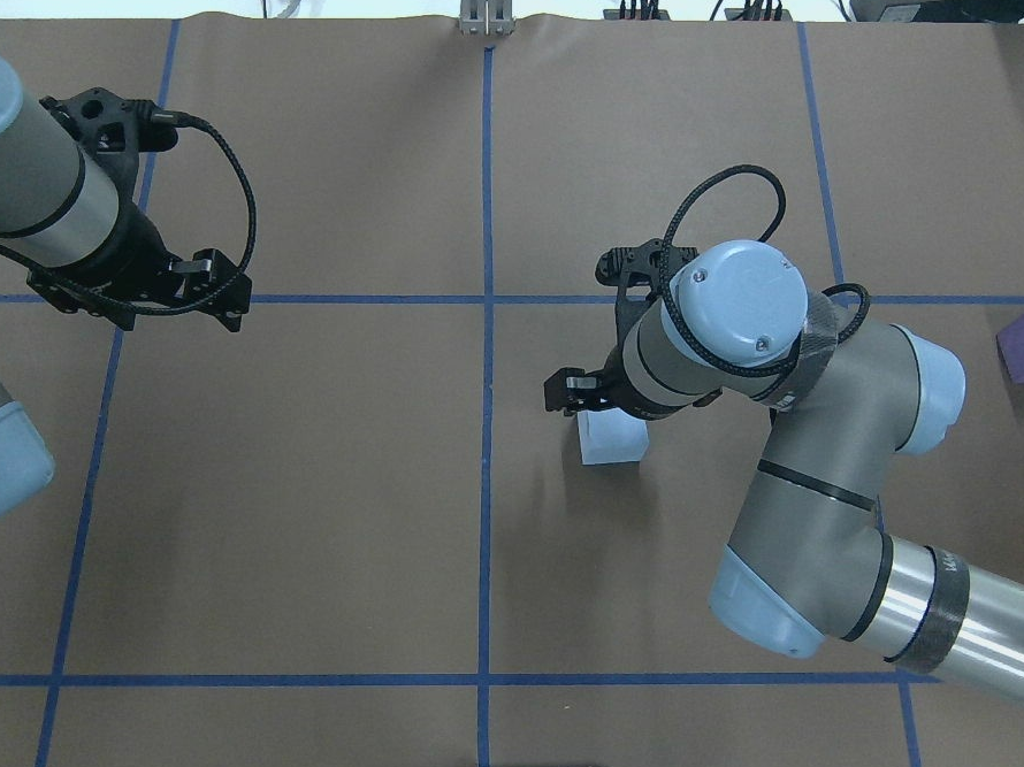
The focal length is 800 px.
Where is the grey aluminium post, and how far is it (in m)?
(486, 9), 0.991 m
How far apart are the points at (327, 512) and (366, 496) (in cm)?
4.2
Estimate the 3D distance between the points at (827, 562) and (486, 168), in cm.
64.3
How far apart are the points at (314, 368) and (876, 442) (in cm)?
57.4
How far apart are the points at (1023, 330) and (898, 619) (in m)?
0.51
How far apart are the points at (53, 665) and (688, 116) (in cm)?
91.3
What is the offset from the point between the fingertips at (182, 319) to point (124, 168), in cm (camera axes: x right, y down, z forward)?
2.4, -8.3, -15.3
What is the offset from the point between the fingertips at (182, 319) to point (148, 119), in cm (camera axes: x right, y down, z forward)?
3.0, -12.3, -13.1
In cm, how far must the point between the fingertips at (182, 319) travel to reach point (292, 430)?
20.3
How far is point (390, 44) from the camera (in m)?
1.03
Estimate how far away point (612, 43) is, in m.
1.03
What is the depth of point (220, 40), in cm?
101.6
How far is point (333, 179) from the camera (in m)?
0.95
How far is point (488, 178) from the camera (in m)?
0.96
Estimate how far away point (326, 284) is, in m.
0.90
